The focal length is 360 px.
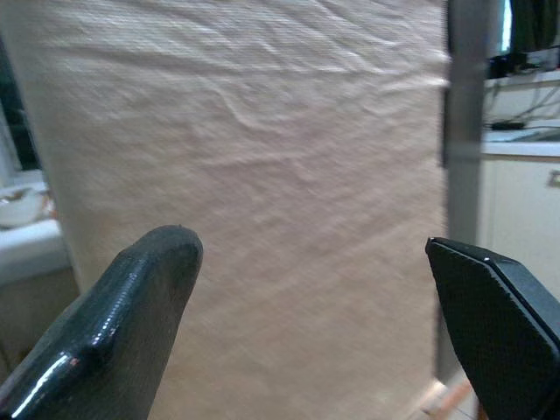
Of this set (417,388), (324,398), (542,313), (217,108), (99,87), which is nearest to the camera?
(542,313)

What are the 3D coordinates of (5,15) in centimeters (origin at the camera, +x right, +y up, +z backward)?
(-11.8, 8.2, -15.0)

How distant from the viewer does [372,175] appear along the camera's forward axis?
11.16 inches

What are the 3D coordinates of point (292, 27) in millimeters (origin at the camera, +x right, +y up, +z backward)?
(6, 113, -219)

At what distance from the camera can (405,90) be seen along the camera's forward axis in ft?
0.952

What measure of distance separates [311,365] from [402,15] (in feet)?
0.938

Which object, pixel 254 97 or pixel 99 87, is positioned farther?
pixel 254 97

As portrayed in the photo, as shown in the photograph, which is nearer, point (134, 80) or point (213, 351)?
point (134, 80)

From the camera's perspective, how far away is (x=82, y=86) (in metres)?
0.165

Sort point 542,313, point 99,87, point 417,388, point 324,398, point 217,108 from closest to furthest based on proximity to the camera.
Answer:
point 542,313, point 99,87, point 217,108, point 324,398, point 417,388

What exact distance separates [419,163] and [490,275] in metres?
0.263

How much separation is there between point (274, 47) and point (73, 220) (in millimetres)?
149

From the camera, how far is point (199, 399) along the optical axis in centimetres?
23.0

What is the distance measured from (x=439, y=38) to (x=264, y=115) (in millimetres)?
196

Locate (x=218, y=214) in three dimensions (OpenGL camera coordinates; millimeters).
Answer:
(-39, -4, -214)

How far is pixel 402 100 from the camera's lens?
0.290m

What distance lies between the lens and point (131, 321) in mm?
62

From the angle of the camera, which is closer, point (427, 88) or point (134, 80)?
point (134, 80)

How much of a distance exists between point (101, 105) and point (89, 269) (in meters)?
0.086

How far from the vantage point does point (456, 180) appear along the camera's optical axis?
1.187 ft

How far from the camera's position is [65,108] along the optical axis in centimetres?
16.4

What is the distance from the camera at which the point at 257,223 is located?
0.756 feet

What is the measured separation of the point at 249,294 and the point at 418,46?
242 mm
